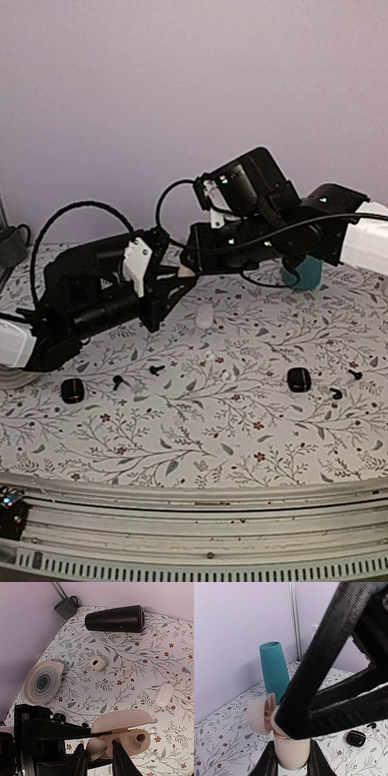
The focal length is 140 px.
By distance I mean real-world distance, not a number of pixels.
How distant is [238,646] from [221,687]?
18.0 cm

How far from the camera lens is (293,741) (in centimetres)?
6.8

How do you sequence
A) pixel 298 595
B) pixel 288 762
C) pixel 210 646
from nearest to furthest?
pixel 288 762
pixel 210 646
pixel 298 595

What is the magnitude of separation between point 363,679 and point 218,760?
0.408 metres

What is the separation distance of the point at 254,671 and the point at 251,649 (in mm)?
111

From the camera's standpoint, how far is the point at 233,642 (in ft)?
1.657

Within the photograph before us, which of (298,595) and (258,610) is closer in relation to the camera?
(258,610)

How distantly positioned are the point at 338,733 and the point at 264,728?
13.86 inches

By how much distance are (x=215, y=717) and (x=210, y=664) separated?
201 millimetres

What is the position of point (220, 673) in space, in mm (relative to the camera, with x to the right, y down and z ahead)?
(-273, -19, 492)

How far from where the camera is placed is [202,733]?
0.393 meters

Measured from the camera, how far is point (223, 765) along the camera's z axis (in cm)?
29.3

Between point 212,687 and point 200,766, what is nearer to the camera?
point 200,766

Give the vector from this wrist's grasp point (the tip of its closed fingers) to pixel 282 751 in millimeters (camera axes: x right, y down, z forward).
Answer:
(-6, -9, -23)

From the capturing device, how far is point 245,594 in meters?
0.479

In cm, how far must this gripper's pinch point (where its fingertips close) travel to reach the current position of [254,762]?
26.8

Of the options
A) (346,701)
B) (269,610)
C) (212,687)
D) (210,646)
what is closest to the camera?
(346,701)

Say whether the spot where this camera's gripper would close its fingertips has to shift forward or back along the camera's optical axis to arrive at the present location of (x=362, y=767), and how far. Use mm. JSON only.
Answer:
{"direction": "forward", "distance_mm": 158}

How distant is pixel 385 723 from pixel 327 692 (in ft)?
1.354

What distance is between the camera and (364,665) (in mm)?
632

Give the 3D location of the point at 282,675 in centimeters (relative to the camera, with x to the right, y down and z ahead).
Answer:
(-2.9, -1.1, 46.1)

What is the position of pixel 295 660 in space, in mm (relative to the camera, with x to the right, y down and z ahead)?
(27, -116, 866)

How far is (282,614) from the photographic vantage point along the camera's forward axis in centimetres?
68.1

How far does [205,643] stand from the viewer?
0.411 m

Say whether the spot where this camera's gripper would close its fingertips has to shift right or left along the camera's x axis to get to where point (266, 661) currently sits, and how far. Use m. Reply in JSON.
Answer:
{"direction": "left", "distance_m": 0.077}

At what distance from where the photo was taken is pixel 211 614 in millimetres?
397
